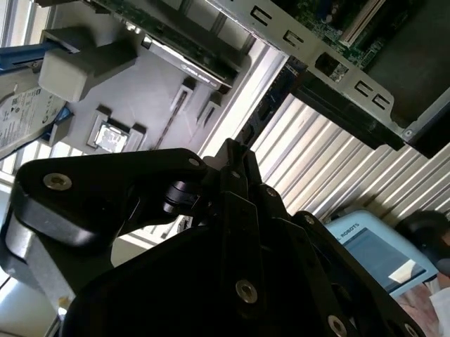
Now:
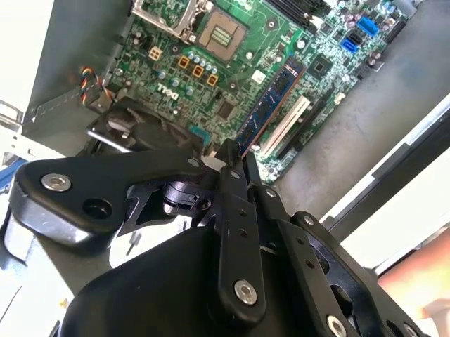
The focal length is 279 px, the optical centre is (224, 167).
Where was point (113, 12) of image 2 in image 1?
out of view
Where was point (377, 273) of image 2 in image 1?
[446, 218]
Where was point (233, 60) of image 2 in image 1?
out of view
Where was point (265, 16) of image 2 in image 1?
out of view
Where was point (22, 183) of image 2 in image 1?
on the gripper
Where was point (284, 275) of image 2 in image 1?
on the gripper
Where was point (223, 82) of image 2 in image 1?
out of view
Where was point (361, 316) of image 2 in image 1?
on the gripper
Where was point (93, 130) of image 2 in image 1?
out of view
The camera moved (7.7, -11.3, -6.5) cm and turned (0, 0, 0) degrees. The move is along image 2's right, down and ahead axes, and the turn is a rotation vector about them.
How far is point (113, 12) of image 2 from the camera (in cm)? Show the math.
Match in image 1: out of view, so can't triangulate
Depth: about 25.2 cm
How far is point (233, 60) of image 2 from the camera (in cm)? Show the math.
Match in image 1: out of view, so can't triangulate
Depth: about 30.9 cm
